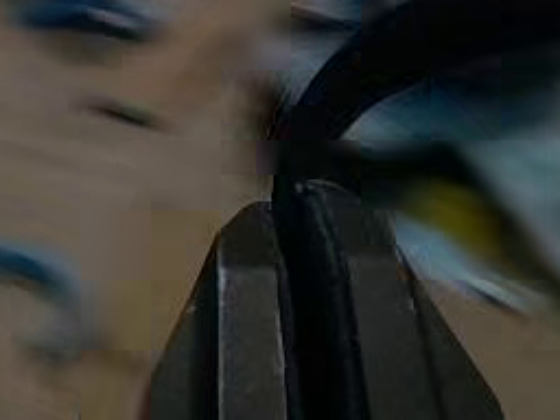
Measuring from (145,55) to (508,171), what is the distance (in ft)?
0.727

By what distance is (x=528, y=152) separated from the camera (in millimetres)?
403

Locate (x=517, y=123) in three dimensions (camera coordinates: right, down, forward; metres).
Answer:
(0.106, -0.040, 0.405)

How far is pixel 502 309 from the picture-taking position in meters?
0.364

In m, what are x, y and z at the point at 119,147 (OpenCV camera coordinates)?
(-0.078, -0.030, 0.423)

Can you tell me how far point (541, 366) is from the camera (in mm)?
339

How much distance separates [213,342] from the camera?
0.260 feet

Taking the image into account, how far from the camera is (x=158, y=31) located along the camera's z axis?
1.709ft

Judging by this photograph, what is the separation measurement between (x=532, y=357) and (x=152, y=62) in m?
0.266

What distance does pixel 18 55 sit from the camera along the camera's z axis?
0.489 metres

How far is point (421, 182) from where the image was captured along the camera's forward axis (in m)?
0.396

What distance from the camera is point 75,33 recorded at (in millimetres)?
521

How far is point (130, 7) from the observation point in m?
0.511

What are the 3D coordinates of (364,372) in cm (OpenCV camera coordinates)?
(0.7, 1.3, 7.4)
